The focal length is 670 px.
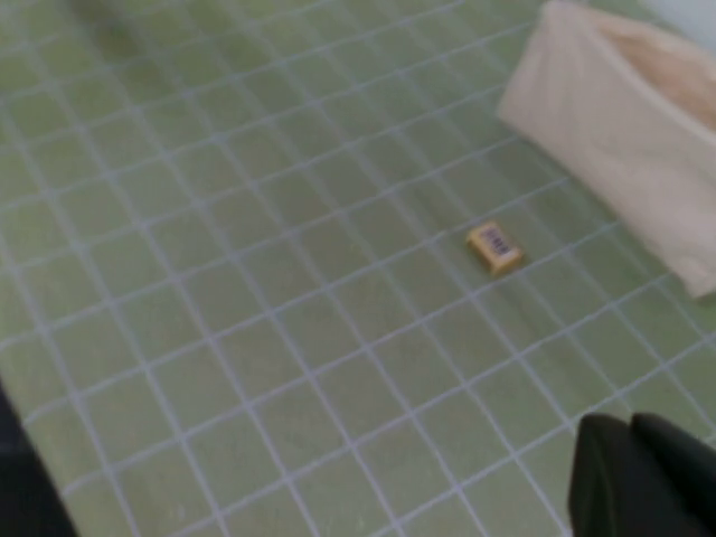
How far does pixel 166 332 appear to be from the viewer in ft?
1.290

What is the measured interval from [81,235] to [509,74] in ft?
1.110

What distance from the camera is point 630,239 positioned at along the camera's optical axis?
0.461 meters

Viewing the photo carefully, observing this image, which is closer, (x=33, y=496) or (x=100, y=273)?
(x=33, y=496)

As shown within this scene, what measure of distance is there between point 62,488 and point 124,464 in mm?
32

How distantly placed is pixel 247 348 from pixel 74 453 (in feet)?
0.346

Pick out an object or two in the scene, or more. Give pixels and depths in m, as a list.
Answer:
- pencil case (627, 134): 0.418 m
- eraser (495, 247): 0.442 m

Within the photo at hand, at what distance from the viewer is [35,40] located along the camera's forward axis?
0.500m

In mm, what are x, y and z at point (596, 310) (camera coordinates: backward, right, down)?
(-432, 158, 22)

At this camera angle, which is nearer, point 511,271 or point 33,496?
point 33,496

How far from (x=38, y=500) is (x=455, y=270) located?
0.272 metres

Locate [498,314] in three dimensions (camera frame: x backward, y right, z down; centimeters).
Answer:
(-42.1, 9.4, 2.4)

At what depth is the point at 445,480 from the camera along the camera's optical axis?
0.368 m

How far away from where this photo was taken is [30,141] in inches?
17.86

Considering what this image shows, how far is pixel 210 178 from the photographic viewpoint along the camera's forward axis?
451 millimetres

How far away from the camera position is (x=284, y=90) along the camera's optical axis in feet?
1.633

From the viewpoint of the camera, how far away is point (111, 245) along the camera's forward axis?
418 mm

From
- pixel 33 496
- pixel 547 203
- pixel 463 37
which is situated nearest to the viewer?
pixel 33 496
